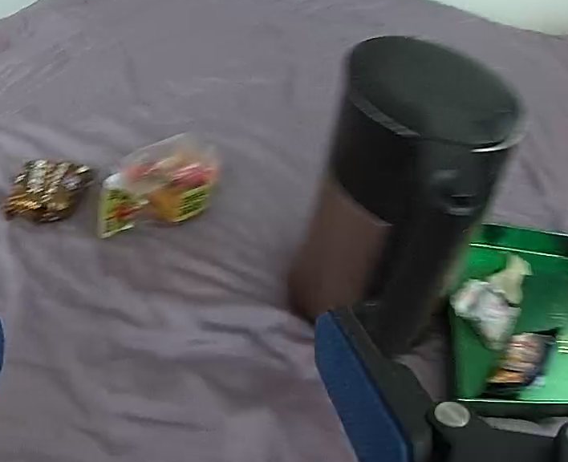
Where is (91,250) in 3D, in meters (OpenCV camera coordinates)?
(-0.173, 0.020, 0.424)

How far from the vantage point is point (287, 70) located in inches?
29.92

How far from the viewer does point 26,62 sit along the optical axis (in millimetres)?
705

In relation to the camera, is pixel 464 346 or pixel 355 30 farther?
pixel 355 30

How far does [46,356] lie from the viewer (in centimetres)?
33.4

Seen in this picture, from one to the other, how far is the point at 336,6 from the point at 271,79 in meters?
0.453

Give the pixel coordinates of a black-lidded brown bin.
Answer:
(405, 206)

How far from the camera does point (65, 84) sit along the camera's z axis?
2.153 ft

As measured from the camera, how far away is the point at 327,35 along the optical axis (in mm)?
900

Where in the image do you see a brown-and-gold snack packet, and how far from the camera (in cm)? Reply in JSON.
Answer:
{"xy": [46, 191], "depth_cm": 45.0}

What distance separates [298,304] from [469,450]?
350mm

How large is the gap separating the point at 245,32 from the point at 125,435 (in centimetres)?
76.9

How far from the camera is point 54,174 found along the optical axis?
1.527 feet

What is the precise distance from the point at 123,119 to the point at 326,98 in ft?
0.960

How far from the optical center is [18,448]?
0.275 metres

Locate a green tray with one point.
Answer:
(566,395)

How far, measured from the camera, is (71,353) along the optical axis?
13.49 inches

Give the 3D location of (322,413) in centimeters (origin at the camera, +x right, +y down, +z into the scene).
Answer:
(3.4, 13.2, 34.6)

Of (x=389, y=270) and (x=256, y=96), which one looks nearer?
(x=389, y=270)

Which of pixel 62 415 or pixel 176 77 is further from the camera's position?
pixel 176 77
